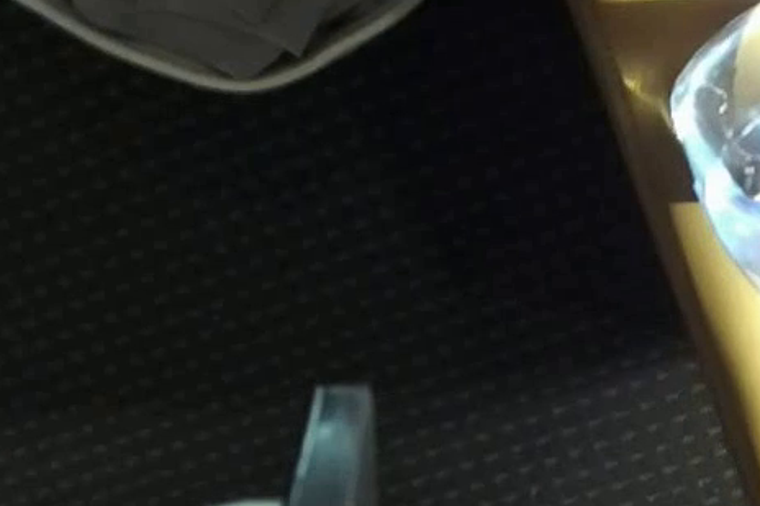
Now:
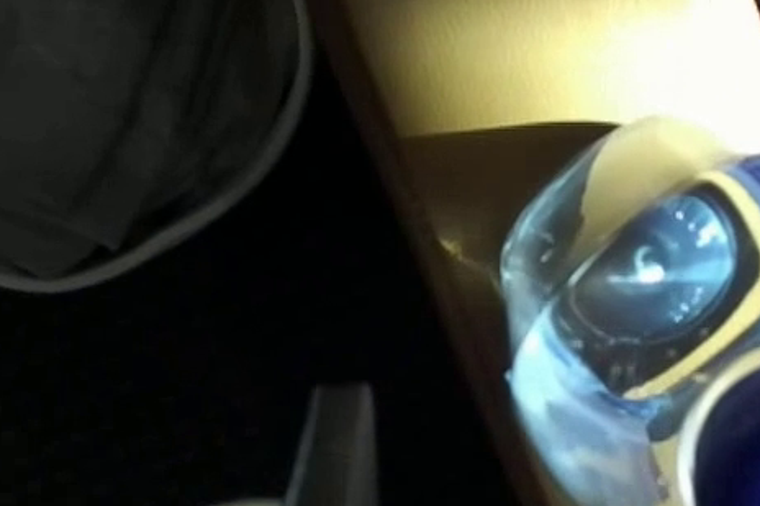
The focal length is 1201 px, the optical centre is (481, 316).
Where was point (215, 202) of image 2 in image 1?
[380, 13]
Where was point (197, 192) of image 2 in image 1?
[364, 4]
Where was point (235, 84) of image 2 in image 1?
out of view
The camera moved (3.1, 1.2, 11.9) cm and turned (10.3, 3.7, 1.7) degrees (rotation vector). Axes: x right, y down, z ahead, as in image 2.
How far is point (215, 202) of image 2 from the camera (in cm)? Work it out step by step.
Same point in image 1: (380, 13)
Lens distortion: small
Corrected for the turn = (380, 13) rotated by (-10.3, -3.7, -1.7) degrees = (300, 238)
Parallax in x = 300 − 215 = 85 px
Pixels from centre = 300 − 481 = -181 px
Depth = (focal length × move right − pixels from centre × move ahead) / parallax = (1201 × 3.1 − (-181) × 11.9) / 85 = (3723.1 − (-2153.9)) / 85 = 5877 / 85 = 69.1 cm
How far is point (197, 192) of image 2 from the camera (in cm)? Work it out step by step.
Same point in image 1: (364, 4)
Lens distortion: small
Corrected for the turn = (364, 4) rotated by (-10.3, -3.7, -1.7) degrees = (284, 229)
Parallax in x = 284 − 197 = 87 px
Pixels from centre = 284 − 481 = -197 px
Depth = (focal length × move right − pixels from centre × move ahead) / parallax = (1201 × 3.1 − (-197) × 11.9) / 87 = (3723.1 − (-2344.3)) / 87 = 6067.4 / 87 = 69.7 cm
